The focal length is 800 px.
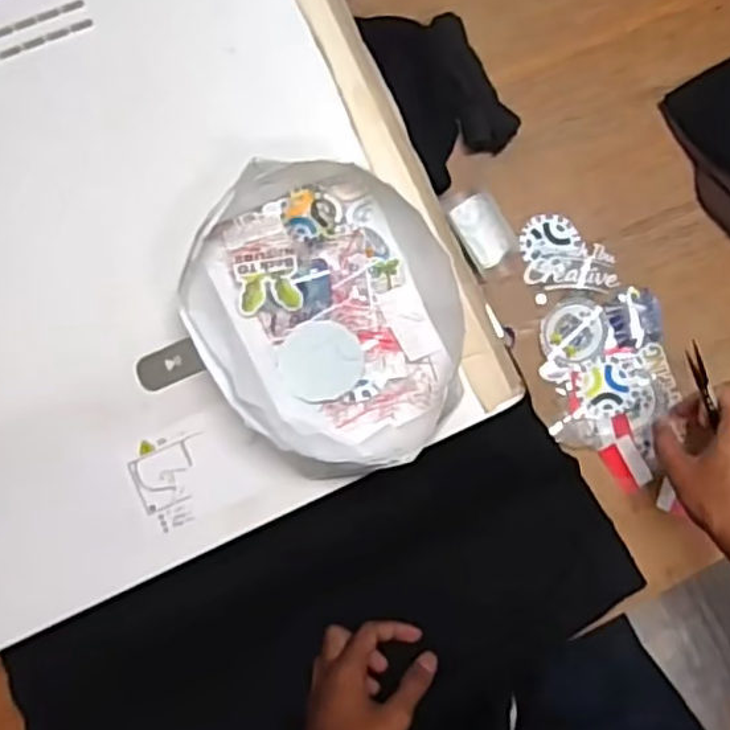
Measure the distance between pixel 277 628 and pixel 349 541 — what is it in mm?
89

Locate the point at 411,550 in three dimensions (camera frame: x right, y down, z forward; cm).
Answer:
(4.3, 16.2, 69.7)

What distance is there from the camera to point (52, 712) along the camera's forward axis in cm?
63.2

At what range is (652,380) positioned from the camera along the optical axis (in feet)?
2.253

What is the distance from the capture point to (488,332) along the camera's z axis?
0.551 meters

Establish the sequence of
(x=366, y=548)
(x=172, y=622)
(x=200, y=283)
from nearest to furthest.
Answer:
(x=200, y=283) < (x=172, y=622) < (x=366, y=548)

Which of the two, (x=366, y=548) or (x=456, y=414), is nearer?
(x=456, y=414)

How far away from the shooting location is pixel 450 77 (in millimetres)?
701

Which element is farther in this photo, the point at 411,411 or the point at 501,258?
the point at 501,258

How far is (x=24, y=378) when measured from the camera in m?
0.573

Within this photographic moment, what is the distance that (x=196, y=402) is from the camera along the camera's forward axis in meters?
0.545

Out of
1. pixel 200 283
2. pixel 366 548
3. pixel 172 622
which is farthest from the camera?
pixel 366 548

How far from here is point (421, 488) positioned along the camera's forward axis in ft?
2.295

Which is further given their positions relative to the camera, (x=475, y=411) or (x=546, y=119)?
(x=546, y=119)

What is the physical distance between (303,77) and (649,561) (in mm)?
489

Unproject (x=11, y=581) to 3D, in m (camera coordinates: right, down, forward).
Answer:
(-0.227, 0.140, 0.556)

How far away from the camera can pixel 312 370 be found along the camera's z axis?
0.534m

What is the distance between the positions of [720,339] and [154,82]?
1.677ft

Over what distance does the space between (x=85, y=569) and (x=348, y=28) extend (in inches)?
16.44

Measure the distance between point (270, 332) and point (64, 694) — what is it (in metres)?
0.322

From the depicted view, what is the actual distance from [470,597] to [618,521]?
0.146 m

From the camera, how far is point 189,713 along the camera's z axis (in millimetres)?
634

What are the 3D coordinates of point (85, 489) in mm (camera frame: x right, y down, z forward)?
(-187, 85, 572)
